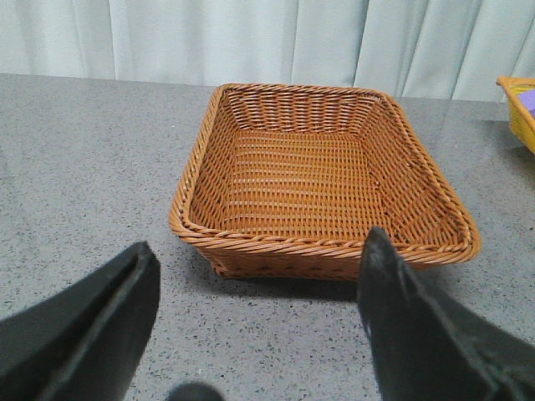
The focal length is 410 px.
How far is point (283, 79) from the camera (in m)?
0.75
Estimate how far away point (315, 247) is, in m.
0.29
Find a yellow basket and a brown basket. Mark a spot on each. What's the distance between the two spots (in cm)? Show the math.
Yellow basket: pixel (521, 120), depth ≈ 55.0 cm
Brown basket: pixel (296, 169), depth ≈ 49.7 cm
Difference in the image plane ≈ 30.9 cm
Depth difference = 55.0 − 49.7 = 5.3 cm
Total distance = √(difference in the image plane² + depth difference²) = √(30.9² + 5.3²) = 31.4 cm
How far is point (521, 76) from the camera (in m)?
0.75
